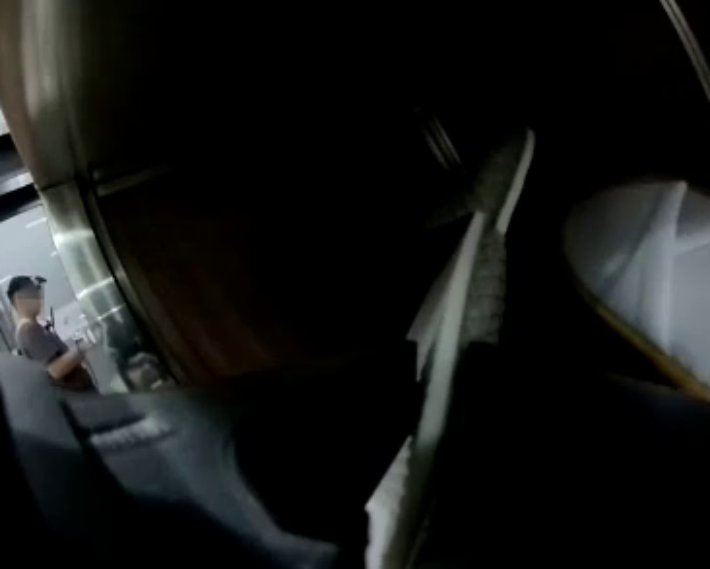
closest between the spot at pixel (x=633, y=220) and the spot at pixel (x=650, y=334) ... The spot at pixel (x=650, y=334).
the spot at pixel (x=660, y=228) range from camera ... 8.9 cm.
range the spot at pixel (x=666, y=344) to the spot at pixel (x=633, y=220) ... 7.7 cm.
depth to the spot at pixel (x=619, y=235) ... 12.1 cm.
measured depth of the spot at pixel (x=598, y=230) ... 14.3 cm.
